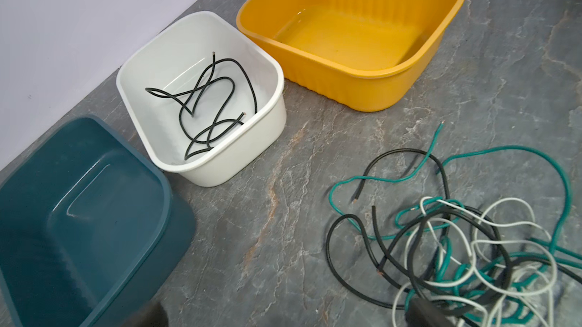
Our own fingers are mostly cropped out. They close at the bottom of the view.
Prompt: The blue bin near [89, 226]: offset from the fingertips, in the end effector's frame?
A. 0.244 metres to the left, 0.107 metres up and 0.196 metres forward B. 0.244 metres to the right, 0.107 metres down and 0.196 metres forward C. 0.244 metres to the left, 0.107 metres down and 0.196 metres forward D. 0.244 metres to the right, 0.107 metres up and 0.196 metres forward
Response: C. 0.244 metres to the left, 0.107 metres down and 0.196 metres forward

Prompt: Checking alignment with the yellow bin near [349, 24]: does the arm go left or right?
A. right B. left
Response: A. right

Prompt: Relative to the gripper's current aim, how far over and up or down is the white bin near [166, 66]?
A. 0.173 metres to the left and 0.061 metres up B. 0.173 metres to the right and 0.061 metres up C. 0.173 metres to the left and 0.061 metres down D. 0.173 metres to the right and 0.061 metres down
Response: A. 0.173 metres to the left and 0.061 metres up

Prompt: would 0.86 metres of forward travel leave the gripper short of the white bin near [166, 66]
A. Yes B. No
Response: B. No

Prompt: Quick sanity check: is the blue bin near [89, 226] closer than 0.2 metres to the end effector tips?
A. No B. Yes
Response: A. No

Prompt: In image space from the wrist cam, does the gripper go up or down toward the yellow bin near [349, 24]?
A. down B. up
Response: B. up

